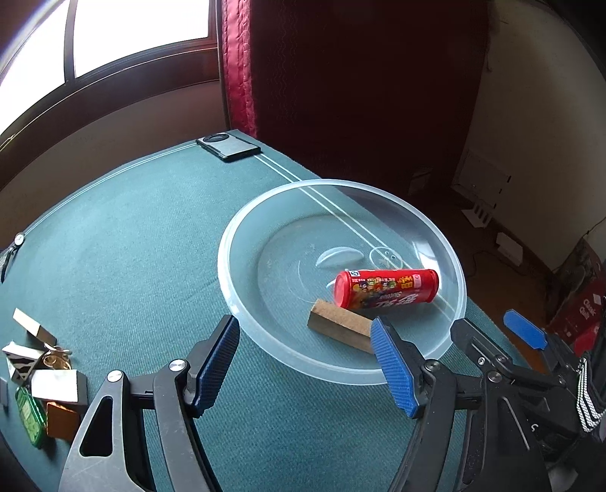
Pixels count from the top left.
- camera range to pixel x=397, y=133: 73 centimeters
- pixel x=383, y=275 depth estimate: 17 centimeters
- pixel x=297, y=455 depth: 11 centimeters
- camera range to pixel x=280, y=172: 34 centimeters
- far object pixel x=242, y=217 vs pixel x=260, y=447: Pixel x=242, y=217
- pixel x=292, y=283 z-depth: 20 centimeters
